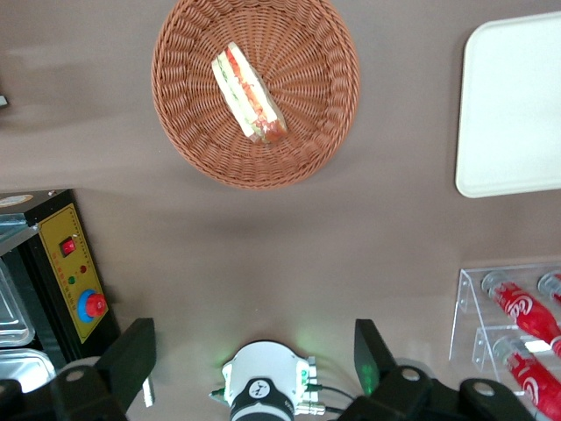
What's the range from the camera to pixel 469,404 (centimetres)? About 9.1 centimetres from the camera.
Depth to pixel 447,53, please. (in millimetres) 505 millimetres or so.
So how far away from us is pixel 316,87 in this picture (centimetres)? Somewhere near 51.4 centimetres.
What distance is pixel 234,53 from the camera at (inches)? Its depth is about 18.4 inches.
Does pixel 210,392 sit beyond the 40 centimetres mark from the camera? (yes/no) yes
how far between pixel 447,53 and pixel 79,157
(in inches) Around 24.2 inches, point to point.
